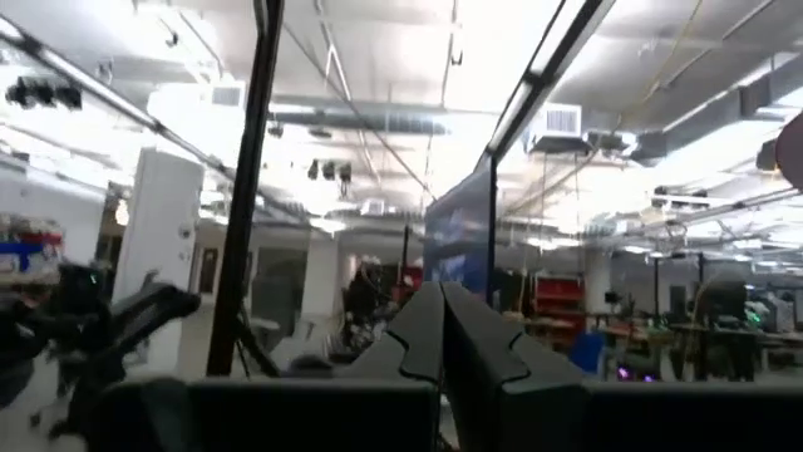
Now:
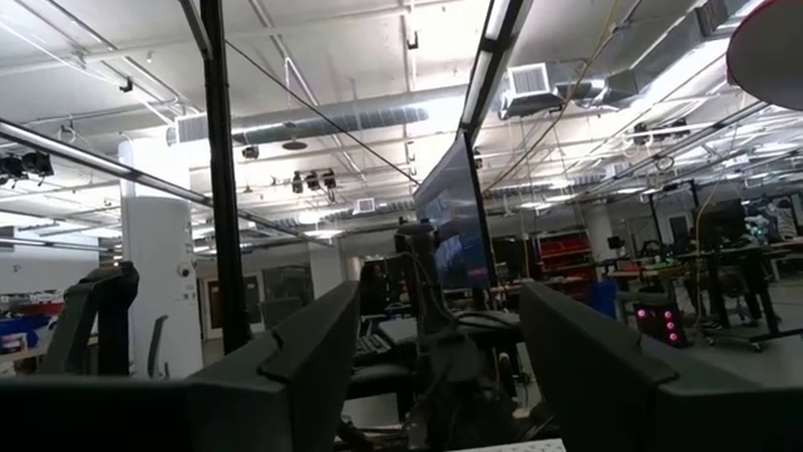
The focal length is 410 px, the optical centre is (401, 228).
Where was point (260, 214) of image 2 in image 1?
[271, 192]
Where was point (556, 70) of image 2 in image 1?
[591, 117]
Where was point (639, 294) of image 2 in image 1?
[624, 354]
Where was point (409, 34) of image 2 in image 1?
[455, 51]
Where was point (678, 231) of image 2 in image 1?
[675, 300]
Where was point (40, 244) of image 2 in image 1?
[52, 174]
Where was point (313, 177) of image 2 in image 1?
[330, 168]
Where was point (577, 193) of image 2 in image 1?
[584, 241]
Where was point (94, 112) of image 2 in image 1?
[134, 59]
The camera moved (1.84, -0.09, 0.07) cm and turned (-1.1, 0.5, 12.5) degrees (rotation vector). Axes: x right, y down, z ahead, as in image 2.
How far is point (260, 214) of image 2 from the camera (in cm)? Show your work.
In image 1: (271, 192)
Lens distortion: small
Corrected for the turn = (271, 192) rotated by (1.1, -0.5, -12.5) degrees = (261, 214)
Disparity in x = 261 - 260 = 1 px, too small to triangulate
Depth by eye ≈ 524.6 cm
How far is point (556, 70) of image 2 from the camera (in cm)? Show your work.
In image 1: (591, 117)
Lens distortion: small
Corrected for the turn = (591, 117) rotated by (1.1, -0.5, -12.5) degrees = (558, 71)
Disparity in x = 558 - 556 = 2 px, too small to triangulate
Depth by eye ≈ 364.7 cm
